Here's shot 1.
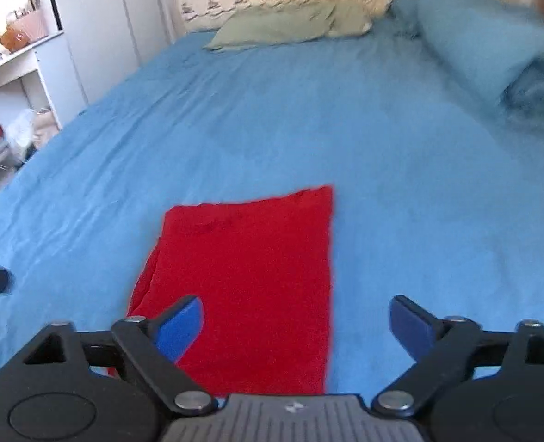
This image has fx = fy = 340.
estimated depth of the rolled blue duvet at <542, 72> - 19.1 inches
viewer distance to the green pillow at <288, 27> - 48.3 inches
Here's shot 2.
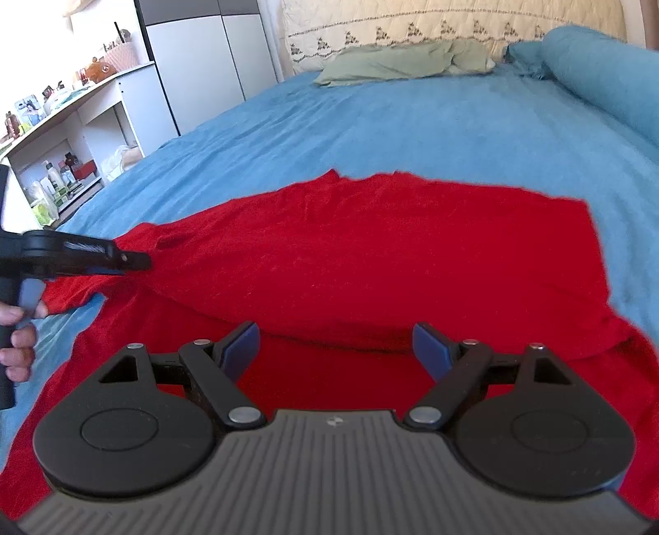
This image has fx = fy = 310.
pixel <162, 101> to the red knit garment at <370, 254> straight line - 40.5 inches
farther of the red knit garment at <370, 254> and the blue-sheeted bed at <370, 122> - the blue-sheeted bed
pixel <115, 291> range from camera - 10.6 inches
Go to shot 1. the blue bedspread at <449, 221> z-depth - 16.9 inches
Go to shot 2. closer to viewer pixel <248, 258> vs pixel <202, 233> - pixel <248, 258>
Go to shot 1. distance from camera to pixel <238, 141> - 26.7 inches
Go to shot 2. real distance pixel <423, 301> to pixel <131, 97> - 40.5 inches
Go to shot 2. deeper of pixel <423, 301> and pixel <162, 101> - pixel <162, 101>
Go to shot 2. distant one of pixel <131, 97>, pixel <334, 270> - pixel <131, 97>
